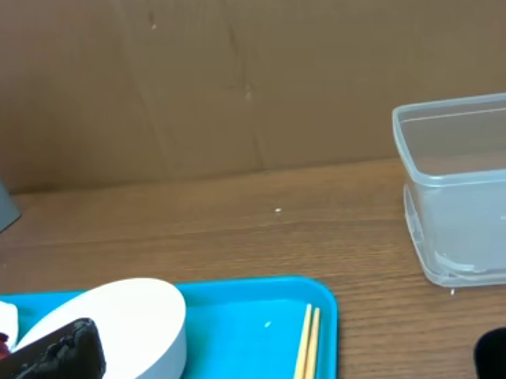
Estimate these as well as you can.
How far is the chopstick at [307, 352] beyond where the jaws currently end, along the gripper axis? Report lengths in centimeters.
17.0 centimeters
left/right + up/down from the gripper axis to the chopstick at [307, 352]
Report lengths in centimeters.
left: 0.4 centimeters, then down: 17.6 centimeters
